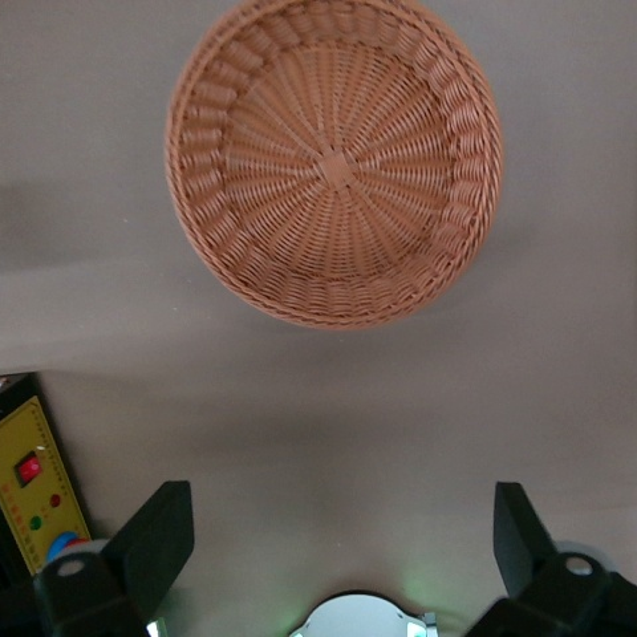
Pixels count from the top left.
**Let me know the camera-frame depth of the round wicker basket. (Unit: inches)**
19.3

